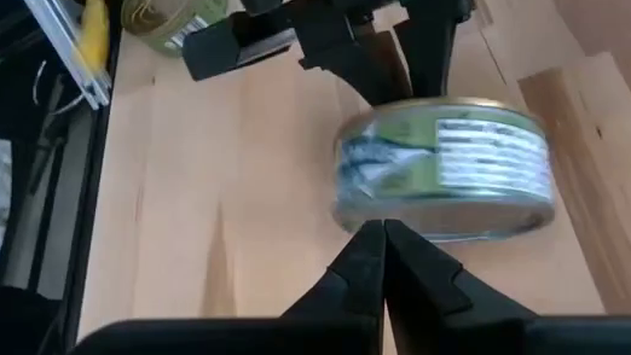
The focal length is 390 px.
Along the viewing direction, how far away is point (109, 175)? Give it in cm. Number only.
33
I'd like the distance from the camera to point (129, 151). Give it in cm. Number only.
33
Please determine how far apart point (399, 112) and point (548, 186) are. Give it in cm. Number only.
6
